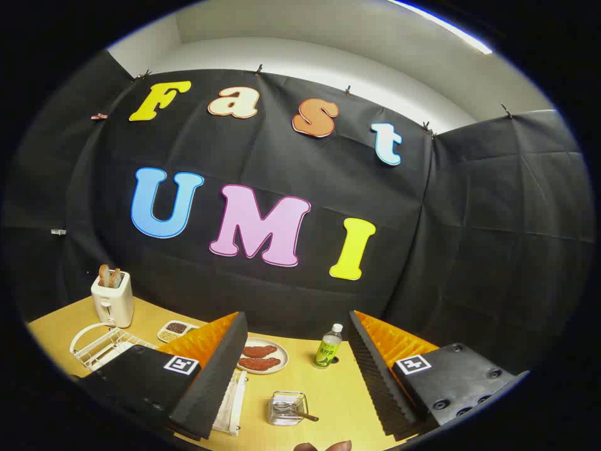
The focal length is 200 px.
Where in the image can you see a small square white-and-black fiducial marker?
(181, 364)

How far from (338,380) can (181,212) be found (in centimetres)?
87.3

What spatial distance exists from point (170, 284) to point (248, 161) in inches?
25.79

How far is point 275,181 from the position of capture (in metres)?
0.780

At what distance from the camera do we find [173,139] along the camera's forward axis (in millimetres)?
685

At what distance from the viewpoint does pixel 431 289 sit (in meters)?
0.758

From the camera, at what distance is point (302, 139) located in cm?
80.6

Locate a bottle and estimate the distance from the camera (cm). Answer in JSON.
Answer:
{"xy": [327, 346], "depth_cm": 49.3}

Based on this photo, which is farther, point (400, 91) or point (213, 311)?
point (400, 91)

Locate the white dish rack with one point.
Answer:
[102,345]

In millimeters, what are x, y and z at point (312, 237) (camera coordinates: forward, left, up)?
(813, -48, -55)

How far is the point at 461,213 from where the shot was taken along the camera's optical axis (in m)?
0.729

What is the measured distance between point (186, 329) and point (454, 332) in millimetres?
1041

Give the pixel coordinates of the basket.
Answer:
(287, 408)

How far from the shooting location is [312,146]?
81.5cm

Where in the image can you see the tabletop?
(333, 394)

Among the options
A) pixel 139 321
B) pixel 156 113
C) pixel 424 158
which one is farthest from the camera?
pixel 424 158

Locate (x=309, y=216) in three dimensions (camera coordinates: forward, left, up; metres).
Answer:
(0.809, -0.036, 0.041)

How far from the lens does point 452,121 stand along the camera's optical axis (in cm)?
104.0

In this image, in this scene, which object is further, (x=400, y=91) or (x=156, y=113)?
(x=400, y=91)

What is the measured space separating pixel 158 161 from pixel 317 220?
74.0 centimetres

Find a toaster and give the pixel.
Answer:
[112, 299]

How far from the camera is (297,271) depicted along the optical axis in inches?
31.49
